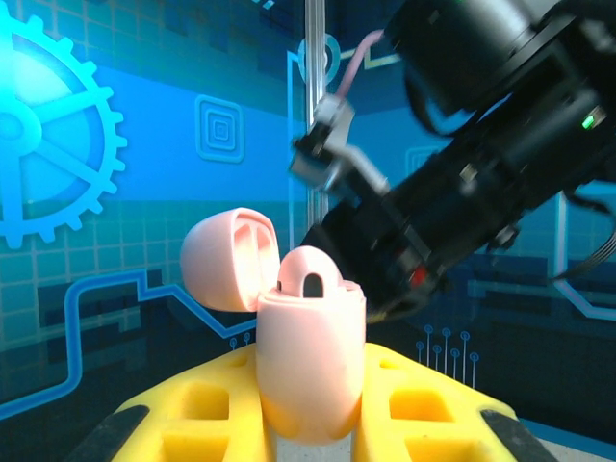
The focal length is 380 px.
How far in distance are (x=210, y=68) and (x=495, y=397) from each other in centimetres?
81.9

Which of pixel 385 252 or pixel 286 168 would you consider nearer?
pixel 385 252

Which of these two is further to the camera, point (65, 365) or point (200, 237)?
point (65, 365)

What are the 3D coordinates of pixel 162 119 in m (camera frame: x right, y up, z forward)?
(-0.236, 0.179, 0.605)

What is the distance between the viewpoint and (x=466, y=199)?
0.604 feet

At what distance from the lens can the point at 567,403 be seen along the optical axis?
2.115ft

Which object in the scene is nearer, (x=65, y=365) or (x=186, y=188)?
(x=65, y=365)

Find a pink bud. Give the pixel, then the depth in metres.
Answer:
[310, 274], 0.067 metres

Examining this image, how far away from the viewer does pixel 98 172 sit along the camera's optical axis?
1.733 feet

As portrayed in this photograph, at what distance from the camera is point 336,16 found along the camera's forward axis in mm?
865

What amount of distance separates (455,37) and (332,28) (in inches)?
31.40

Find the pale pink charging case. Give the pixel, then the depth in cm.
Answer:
(310, 356), 6.1 cm

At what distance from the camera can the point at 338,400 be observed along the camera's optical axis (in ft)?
0.206

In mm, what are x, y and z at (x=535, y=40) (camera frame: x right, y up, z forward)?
(107, 89, 173)

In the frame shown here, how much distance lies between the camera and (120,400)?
21.88 inches

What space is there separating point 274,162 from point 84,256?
42.9 cm

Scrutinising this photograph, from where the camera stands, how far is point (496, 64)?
17.1 cm

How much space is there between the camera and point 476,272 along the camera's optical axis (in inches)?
28.46

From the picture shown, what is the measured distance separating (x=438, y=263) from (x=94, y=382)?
21.15 inches
